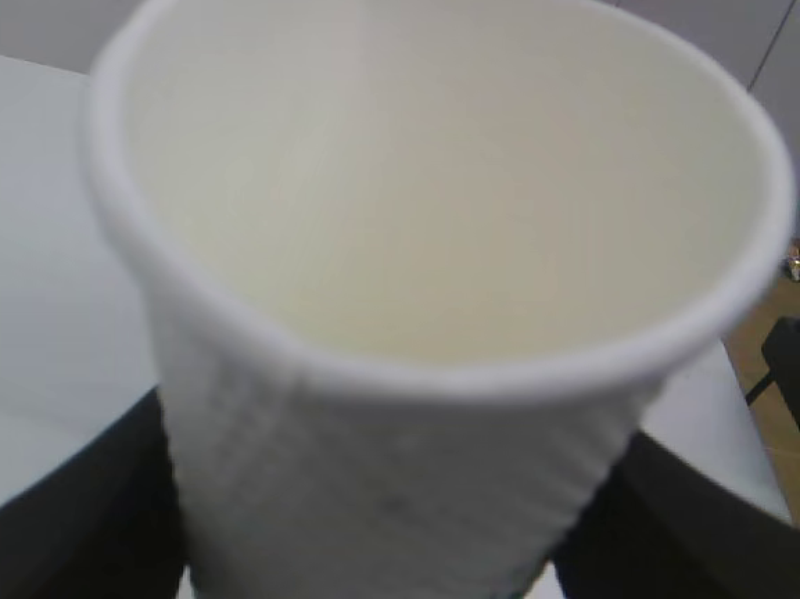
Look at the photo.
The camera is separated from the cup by 10.4 cm.
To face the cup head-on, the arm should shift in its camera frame up.
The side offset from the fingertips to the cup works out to 0.9 cm right.
